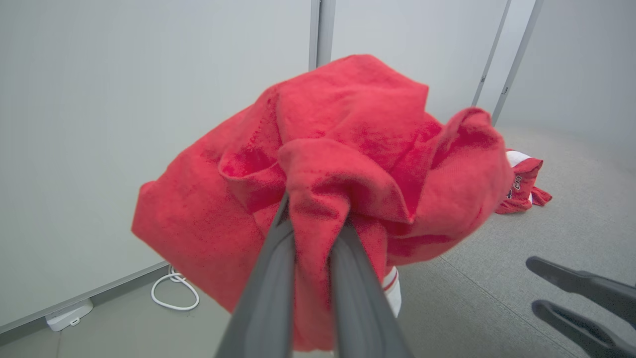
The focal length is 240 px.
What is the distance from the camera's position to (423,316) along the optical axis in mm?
415

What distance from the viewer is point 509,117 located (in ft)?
3.643

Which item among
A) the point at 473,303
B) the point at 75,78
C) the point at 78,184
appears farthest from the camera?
the point at 78,184

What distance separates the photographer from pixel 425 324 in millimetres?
415

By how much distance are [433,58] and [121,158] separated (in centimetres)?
103.8

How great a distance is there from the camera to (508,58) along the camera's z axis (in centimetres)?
104.5

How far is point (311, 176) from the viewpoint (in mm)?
75

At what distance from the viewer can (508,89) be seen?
1091 millimetres

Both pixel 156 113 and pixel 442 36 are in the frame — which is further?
pixel 442 36

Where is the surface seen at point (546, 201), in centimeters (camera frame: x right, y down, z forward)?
(45.1, 6.0, 45.9)

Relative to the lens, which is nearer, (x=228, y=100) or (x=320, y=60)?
(x=228, y=100)

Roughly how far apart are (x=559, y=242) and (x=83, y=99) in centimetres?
87.5

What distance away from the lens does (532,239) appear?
395 millimetres

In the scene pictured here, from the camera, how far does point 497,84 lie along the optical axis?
1110mm

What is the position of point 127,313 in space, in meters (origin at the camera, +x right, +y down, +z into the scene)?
(-0.500, 0.376, 0.611)

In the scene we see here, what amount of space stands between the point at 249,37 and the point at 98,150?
1.305ft

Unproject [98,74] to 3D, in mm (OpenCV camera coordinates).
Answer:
(-399, -175, 422)

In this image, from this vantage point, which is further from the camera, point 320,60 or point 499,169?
point 320,60

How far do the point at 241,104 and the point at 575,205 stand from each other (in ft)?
2.512

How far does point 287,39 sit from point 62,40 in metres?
0.434

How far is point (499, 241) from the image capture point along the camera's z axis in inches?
15.47

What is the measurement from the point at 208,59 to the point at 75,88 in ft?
0.797

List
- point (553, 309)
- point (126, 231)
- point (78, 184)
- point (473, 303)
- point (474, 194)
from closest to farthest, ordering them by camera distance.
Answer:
point (474, 194) → point (553, 309) → point (473, 303) → point (78, 184) → point (126, 231)
